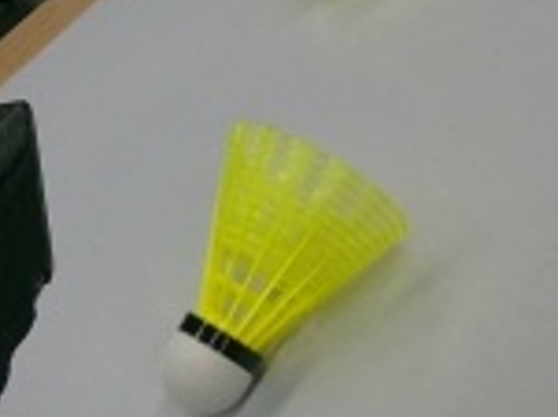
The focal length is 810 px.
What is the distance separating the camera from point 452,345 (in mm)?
226

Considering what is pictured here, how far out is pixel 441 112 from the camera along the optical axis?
302 mm

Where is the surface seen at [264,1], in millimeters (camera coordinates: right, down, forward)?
(-7, -109, 421)

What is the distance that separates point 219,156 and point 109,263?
0.063 meters

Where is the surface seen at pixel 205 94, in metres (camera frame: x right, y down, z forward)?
(-0.034, -0.053, 0.373)

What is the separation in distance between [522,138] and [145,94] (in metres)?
0.191

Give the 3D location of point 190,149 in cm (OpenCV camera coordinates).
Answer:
(-3.7, -2.5, 34.4)

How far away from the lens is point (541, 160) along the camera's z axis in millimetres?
266

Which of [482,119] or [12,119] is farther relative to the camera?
[482,119]

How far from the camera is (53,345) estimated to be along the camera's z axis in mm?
285

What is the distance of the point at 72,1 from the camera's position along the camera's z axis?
1.823 ft

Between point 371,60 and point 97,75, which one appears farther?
point 97,75

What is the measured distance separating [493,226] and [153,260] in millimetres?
125

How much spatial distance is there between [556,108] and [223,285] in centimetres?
13.9

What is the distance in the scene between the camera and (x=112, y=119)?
0.384 m

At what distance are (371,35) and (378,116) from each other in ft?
0.204

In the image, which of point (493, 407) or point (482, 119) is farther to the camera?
point (482, 119)

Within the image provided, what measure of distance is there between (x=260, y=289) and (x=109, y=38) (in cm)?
26.7

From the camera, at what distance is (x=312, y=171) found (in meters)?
0.231

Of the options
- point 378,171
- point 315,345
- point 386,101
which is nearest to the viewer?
point 315,345

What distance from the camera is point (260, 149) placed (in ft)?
0.770

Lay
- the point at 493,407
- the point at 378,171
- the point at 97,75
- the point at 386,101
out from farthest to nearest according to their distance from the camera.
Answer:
1. the point at 97,75
2. the point at 386,101
3. the point at 378,171
4. the point at 493,407

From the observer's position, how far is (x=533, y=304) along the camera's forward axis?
0.743ft
